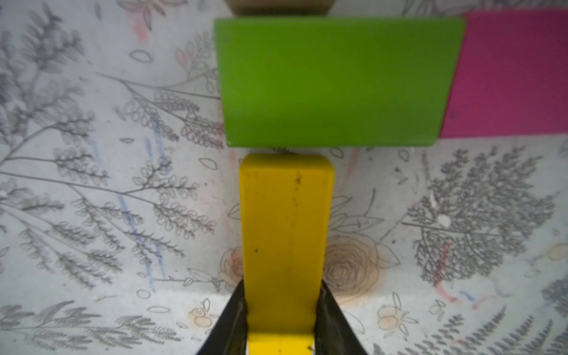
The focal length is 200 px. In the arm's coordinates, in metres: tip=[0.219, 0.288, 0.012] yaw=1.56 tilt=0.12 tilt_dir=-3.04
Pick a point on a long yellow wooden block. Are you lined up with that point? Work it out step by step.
Long yellow wooden block: at (285, 233)
Going straight down, the gripper lands at: (282, 291)
Gap right in the image: about 0.002 m
Gap up in the image: about 0.040 m
Image right, in the arm's axes = (cos(yaw), sin(yaw)) = (cos(1.56), sin(1.56)) = (0.011, 1.000)
Image up, in the arm's axes = (-sin(yaw), cos(yaw)) = (-1.000, 0.011)
Move = gap right * image right + gap up * image up = 0.002 * (0.011, 1.000) + 0.040 * (-1.000, 0.011) = (-0.040, 0.002) m
Target = tip + move = (0.219, 0.288) + (-0.040, 0.002) = (0.179, 0.290) m
Length of the move = sqrt((-0.040)^2 + 0.002^2) = 0.040 m
Lined up (within 0.02 m)? 0.040 >= 0.02, so no
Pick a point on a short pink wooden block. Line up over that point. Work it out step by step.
Short pink wooden block: at (506, 73)
Going straight down, the gripper lands at: (282, 291)
Gap right in the image: about 0.058 m
Gap up in the image: about 0.087 m
Image right, in the arm's axes = (cos(yaw), sin(yaw)) = (cos(1.56), sin(1.56)) = (0.011, 1.000)
Image up, in the arm's axes = (-sin(yaw), cos(yaw)) = (-1.000, 0.011)
Move = gap right * image right + gap up * image up = 0.058 * (0.011, 1.000) + 0.087 * (-1.000, 0.011) = (-0.086, 0.059) m
Target = tip + move = (0.219, 0.288) + (-0.086, 0.059) = (0.133, 0.347) m
Length of the move = sqrt((-0.086)^2 + 0.059^2) = 0.104 m
Lined up before moving (within 0.02 m)? 0.104 >= 0.02, so no
